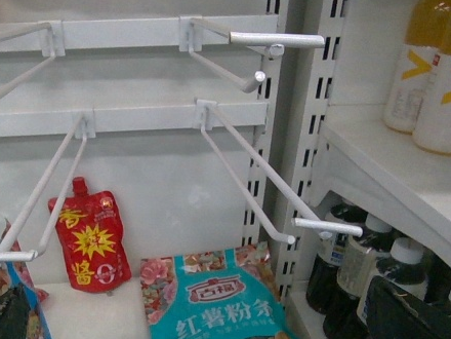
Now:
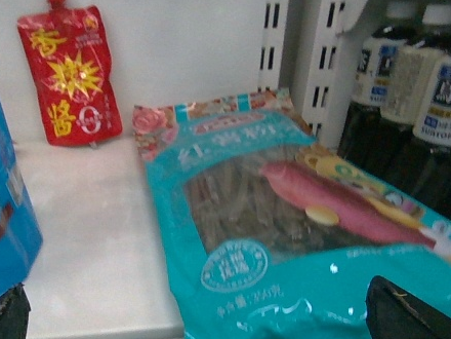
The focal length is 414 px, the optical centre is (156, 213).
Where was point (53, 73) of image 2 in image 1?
[77, 240]
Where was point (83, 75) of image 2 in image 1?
[100, 240]
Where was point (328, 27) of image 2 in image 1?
[298, 196]
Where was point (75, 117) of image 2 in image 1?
[94, 272]
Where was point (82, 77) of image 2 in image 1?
[99, 242]
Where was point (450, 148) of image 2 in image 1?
hidden
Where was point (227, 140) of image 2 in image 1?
[213, 320]
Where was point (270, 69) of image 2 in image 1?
[252, 224]
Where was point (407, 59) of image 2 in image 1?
[353, 251]
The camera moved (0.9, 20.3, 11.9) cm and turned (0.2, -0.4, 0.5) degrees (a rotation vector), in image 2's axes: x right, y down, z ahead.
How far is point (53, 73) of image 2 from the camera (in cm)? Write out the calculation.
Same point in image 1: (77, 240)
Lens distortion: small
Without the rotation = (77, 240) rotated by (-0.2, 0.4, -0.5) degrees = (80, 242)
Disparity in y = 242 - 73 = 169 px
Pixels from centre = 242 - 213 = 29 px
Depth = (focal length · move down - pixels from centre · move ahead) / disparity = (414 · 20.3 - 29 · 11.9) / 169 = (8404.2 - 345.1) / 169 = 8059.1 / 169 = 47.7 cm
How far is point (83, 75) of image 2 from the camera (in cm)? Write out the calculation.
Same point in image 1: (100, 240)
Lens distortion: small
Without the rotation = (100, 240) rotated by (-0.2, 0.4, -0.5) degrees = (103, 242)
Disparity in y = 242 - 75 = 167 px
Pixels from centre = 242 - 213 = 29 px
Depth = (focal length · move down - pixels from centre · move ahead) / disparity = (414 · 20.3 - 29 · 11.9) / 167 = (8404.2 - 345.1) / 167 = 8059.1 / 167 = 48.3 cm
